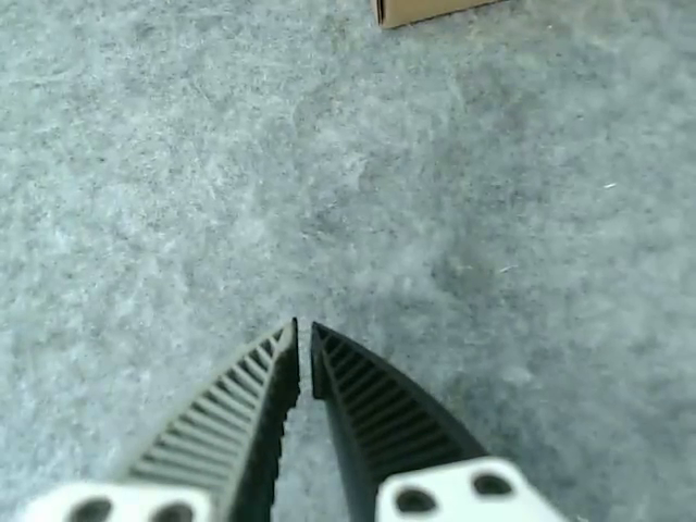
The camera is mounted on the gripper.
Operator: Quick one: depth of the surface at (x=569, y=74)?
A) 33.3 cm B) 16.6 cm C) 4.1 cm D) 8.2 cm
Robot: B
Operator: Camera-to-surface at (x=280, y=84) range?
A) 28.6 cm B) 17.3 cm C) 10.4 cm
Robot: B
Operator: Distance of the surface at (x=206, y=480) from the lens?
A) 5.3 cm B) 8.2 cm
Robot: B
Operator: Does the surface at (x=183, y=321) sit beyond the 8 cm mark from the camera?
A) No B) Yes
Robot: B
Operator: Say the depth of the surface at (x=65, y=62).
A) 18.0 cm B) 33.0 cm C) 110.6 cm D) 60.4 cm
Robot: A
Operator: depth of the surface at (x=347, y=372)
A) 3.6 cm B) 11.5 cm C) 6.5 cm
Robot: B
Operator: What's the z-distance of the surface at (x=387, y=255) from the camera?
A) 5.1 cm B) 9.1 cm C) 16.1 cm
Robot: C
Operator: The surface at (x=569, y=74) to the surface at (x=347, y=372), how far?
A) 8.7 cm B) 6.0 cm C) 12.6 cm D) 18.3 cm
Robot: C
